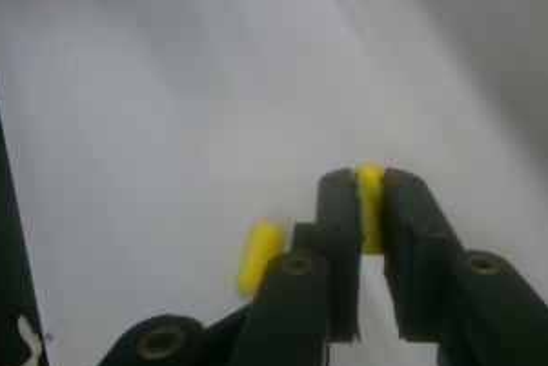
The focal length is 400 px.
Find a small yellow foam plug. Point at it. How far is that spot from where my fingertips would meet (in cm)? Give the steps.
Where the fingertips would meet: pixel (363, 195), depth ~ 11.2 cm
Small yellow foam plug: pixel (266, 237), depth ~ 13.4 cm
Forward = object depth - fingertip depth = 13.4 - 11.2 = 2.2 cm
Right of the fingertips ~ -3.1 cm
Down from the fingertips ~ 1.5 cm
Total distance = sqrt(forward**2 + right**2 + down**2) = sqrt(2.2**2 + (-3.1)**2 + 1.5**2) = 4.1 cm
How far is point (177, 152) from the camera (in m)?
0.159
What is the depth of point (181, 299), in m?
0.141
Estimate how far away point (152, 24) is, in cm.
18.0
